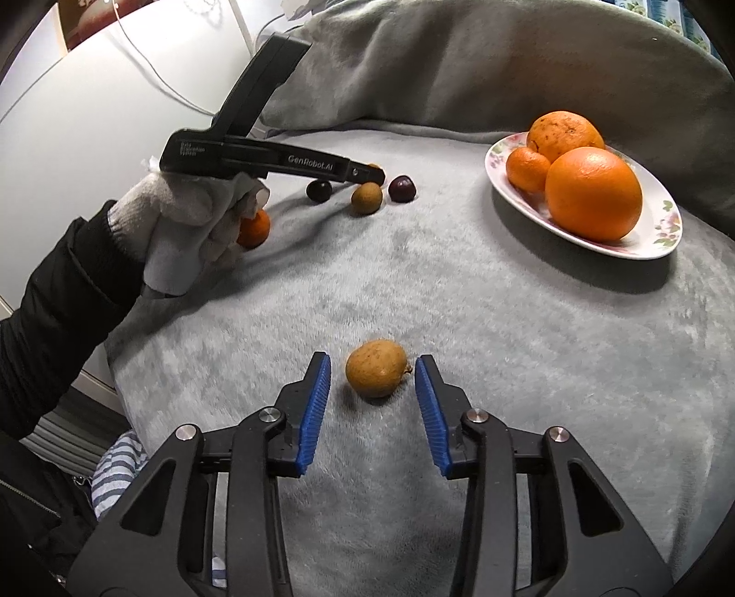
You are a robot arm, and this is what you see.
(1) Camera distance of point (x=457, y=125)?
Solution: Approximately 11.5 inches.
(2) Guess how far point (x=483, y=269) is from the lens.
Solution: Approximately 6.5 inches.
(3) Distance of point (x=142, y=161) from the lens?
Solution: Approximately 11.8 inches.
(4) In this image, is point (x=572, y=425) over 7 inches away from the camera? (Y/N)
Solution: N.
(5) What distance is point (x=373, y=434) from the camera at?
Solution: Approximately 4.7 inches.
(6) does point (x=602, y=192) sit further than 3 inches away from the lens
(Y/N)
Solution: Y.
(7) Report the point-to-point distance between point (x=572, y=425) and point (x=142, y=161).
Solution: Approximately 22.0 inches.
